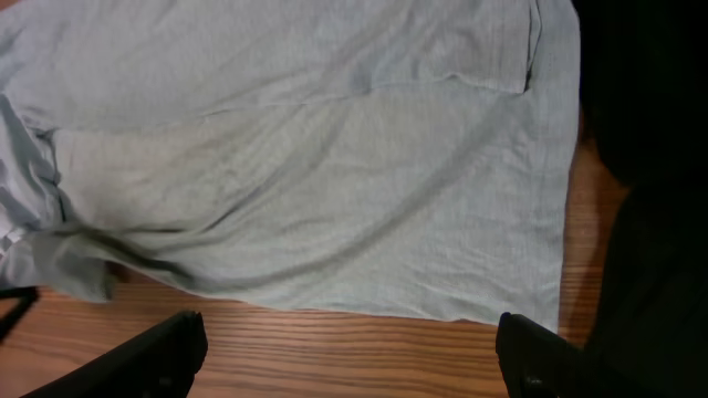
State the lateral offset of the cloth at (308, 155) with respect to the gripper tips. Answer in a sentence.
To line the gripper up with the cloth at (308, 155), it needs to move 3.5 centimetres left.
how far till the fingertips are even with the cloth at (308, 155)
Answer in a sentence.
The approach depth from the fingertips to the cloth at (308, 155) is about 19.9 centimetres.
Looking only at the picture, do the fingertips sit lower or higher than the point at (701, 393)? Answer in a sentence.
In the picture, the fingertips appear higher than the point at (701, 393).
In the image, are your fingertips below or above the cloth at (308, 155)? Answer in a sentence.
The fingertips appear below the cloth at (308, 155) in the image.
